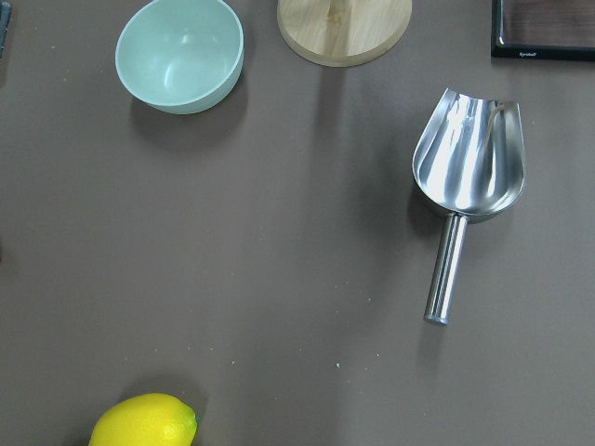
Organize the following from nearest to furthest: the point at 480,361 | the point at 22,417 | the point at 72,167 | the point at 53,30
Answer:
the point at 480,361, the point at 22,417, the point at 72,167, the point at 53,30

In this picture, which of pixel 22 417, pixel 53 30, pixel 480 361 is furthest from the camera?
pixel 53 30

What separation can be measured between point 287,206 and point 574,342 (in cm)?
28.5

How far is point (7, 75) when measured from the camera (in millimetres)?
523

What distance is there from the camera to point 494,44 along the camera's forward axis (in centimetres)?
44.2

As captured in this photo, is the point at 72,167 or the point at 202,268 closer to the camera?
the point at 202,268

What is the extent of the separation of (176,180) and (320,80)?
0.624 feet

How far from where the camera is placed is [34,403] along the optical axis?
0.416 meters

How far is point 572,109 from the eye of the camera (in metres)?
0.426

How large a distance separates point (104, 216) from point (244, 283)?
0.172 meters

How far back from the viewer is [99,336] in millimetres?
425

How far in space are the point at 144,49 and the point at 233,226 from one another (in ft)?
0.718

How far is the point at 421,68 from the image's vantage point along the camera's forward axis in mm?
458

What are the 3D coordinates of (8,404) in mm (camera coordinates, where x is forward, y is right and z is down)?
(419, -284, 180)

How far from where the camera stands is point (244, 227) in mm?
436

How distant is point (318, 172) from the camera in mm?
442

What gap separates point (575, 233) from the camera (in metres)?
0.395

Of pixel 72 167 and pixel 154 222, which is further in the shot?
pixel 72 167

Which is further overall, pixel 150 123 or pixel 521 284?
pixel 150 123

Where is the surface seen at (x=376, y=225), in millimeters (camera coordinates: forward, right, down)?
(420, 76, 4)

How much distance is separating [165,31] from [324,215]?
0.273 meters

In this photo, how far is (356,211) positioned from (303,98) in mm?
139

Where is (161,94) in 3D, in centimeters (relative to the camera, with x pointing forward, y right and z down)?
(47.5, -15.2, -14.1)
